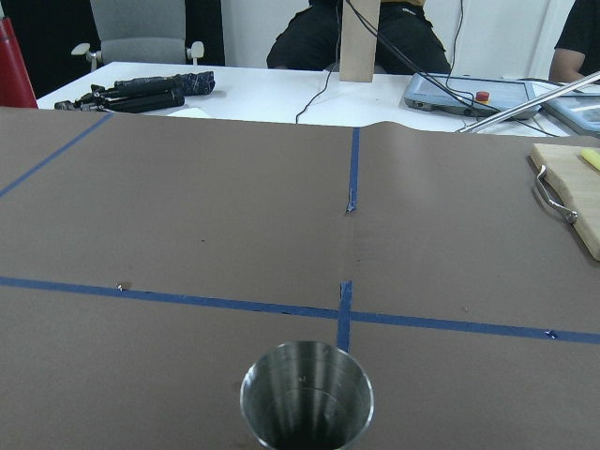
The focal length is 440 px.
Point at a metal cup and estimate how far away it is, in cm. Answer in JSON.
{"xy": [307, 393], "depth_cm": 18.0}
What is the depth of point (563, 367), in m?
0.307
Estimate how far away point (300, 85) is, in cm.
118.2
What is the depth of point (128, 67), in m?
1.306
